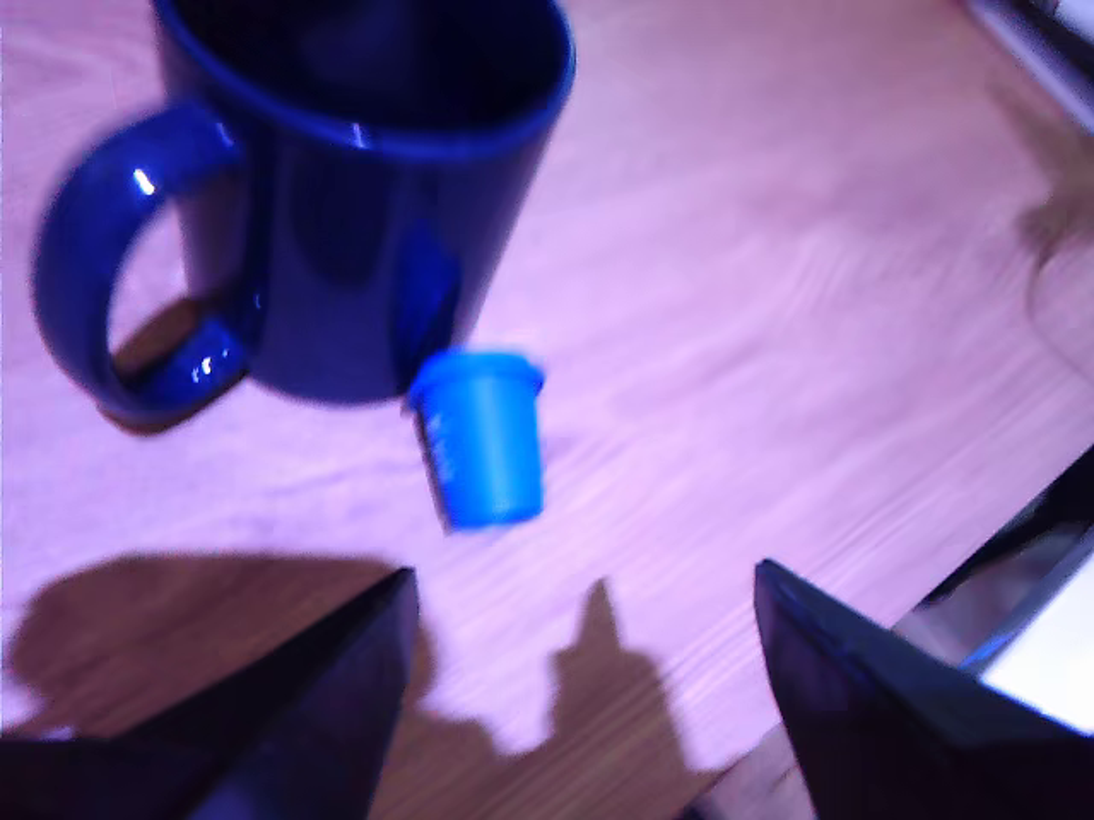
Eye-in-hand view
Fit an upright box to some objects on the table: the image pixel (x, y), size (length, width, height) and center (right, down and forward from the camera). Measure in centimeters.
blue plastic cup: [477, 414]; [3.9, 3.2, 3.5]; [-1.9, 1.2, 19.8] cm

